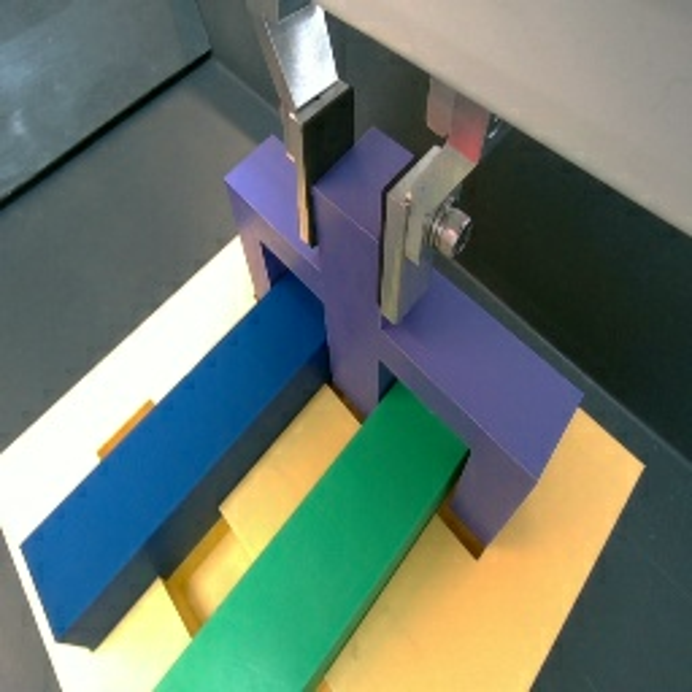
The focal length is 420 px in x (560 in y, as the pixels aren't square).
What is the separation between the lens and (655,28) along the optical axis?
2.07 inches

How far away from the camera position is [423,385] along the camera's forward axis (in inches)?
6.03

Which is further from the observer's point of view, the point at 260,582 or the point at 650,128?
the point at 260,582

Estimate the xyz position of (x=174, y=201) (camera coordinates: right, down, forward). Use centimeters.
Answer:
(-14.1, -9.3, 36.1)

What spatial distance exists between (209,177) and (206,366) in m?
0.217

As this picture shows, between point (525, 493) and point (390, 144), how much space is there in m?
0.100

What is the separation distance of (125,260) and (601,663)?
14.59 inches

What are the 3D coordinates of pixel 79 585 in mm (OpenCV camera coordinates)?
(-100, 70, 162)

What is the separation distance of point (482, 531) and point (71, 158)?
1.391 feet

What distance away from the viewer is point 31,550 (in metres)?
0.168

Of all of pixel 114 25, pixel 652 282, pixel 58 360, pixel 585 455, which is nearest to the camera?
pixel 585 455

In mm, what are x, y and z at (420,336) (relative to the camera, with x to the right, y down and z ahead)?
(30, -2, 154)

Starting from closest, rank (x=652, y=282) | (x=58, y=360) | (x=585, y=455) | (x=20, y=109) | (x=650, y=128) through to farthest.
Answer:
(x=650, y=128) < (x=585, y=455) < (x=652, y=282) < (x=58, y=360) < (x=20, y=109)

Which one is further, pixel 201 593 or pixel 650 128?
pixel 201 593

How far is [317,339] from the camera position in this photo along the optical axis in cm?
20.1

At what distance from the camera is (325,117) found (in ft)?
0.438

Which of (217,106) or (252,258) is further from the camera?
(217,106)

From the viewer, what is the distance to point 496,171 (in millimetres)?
271

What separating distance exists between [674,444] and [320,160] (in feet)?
0.820

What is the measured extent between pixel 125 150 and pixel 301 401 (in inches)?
11.90

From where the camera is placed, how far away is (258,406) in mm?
189

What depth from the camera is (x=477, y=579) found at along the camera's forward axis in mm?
179

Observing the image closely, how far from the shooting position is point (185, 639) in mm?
176
